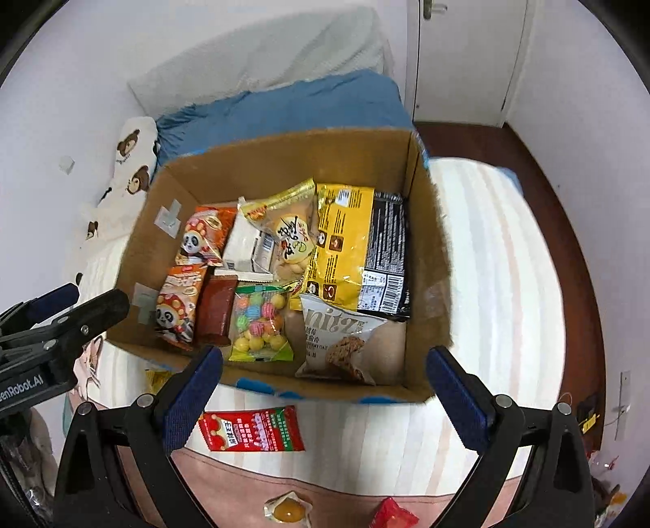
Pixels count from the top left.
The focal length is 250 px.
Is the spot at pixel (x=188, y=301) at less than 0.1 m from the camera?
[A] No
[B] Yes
A
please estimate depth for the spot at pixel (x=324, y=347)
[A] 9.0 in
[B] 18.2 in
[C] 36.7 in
A
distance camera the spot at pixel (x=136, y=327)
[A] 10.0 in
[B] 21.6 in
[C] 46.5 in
A
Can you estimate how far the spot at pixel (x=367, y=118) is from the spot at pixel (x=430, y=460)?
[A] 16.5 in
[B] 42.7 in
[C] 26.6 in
B
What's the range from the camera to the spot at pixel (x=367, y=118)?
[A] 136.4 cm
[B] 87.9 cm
B
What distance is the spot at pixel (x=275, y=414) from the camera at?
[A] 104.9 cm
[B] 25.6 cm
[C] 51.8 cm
B
